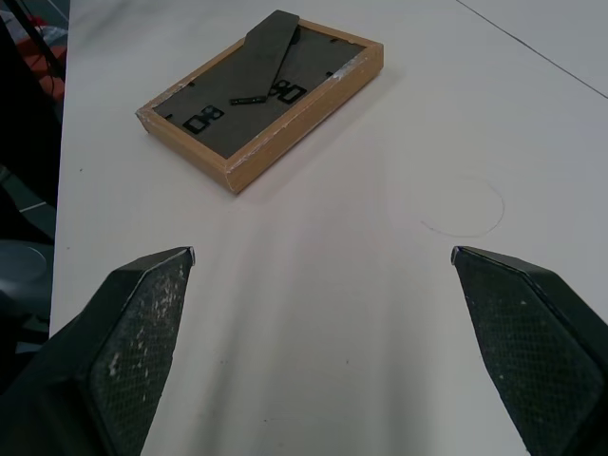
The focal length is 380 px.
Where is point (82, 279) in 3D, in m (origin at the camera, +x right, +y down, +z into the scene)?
(-0.131, 0.031, 0.224)

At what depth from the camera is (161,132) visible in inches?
10.55

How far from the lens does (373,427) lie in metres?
0.149

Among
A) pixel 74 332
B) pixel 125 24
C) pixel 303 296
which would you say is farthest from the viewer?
pixel 125 24

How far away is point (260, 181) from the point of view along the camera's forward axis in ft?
0.797

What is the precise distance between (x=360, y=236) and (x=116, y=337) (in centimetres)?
15.6

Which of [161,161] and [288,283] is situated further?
[161,161]

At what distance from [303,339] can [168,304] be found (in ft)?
0.342

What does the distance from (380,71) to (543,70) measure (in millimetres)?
110

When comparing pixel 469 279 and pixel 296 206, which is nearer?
pixel 469 279

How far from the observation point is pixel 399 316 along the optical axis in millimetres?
173

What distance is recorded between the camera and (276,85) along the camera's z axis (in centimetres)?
26.3

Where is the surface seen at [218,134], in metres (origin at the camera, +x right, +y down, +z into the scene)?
(-0.052, -0.061, 0.244)

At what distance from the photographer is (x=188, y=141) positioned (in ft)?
0.809

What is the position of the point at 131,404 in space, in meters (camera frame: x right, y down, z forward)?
(-0.029, 0.031, 0.065)

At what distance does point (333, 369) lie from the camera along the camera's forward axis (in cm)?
16.6

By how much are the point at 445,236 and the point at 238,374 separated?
12.3cm

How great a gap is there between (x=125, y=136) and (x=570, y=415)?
324 mm

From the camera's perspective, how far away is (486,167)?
21.4 cm

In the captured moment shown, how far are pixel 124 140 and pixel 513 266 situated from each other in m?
0.301

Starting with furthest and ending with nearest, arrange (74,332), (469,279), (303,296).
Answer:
(303,296)
(469,279)
(74,332)

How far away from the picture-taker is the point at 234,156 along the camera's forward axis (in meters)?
0.229
